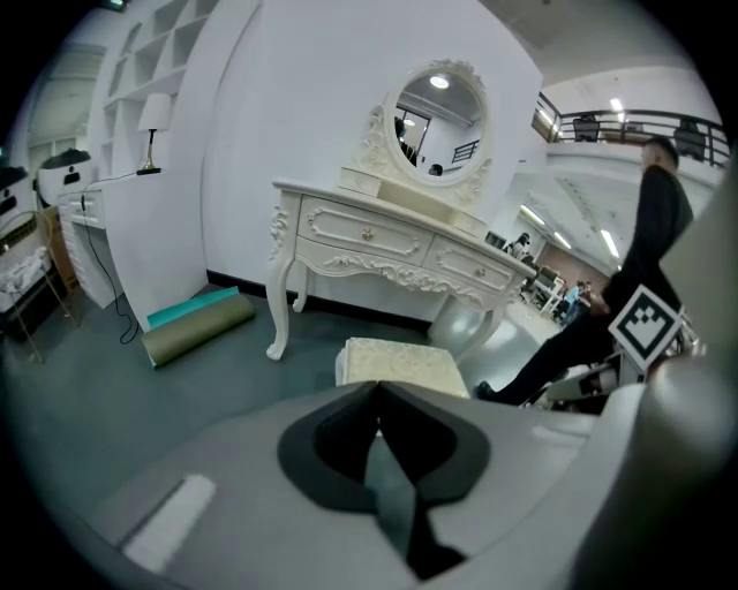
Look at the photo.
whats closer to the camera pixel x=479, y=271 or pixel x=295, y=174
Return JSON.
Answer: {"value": "pixel x=479, y=271"}
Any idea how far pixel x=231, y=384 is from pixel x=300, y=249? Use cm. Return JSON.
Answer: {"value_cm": 65.4}
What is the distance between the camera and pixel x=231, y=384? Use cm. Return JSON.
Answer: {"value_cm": 57.1}
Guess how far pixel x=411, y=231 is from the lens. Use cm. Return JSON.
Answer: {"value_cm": 49.6}
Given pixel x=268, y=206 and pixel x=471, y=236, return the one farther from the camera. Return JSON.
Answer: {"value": "pixel x=268, y=206"}
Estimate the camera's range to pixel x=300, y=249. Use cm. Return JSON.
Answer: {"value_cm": 49.5}
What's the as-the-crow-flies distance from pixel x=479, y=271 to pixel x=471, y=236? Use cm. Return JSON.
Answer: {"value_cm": 13.4}
